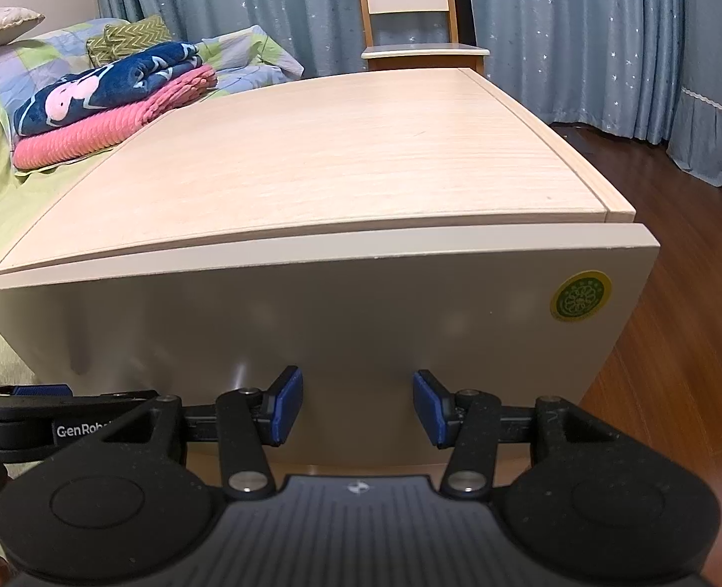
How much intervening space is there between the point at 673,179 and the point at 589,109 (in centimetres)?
45.5

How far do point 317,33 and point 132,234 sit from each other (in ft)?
4.64

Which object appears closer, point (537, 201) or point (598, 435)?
point (598, 435)

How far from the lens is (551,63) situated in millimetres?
1135

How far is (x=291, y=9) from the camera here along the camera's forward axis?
1.13 metres

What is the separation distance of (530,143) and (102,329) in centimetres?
22.1

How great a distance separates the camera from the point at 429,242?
0.11 m

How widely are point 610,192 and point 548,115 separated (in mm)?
1492

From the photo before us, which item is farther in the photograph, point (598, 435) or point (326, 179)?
point (326, 179)

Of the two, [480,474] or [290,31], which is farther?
[290,31]

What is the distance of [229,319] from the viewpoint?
12.3 centimetres

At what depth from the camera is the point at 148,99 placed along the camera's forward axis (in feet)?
2.08

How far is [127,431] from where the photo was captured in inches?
2.86

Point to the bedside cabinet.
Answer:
[316, 174]

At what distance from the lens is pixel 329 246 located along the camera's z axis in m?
0.11

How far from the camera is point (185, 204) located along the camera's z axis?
0.16 meters

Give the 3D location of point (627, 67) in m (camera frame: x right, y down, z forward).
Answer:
(1.057, -0.894, 1.007)

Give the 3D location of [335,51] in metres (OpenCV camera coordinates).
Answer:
(-0.096, -0.928, 1.229)
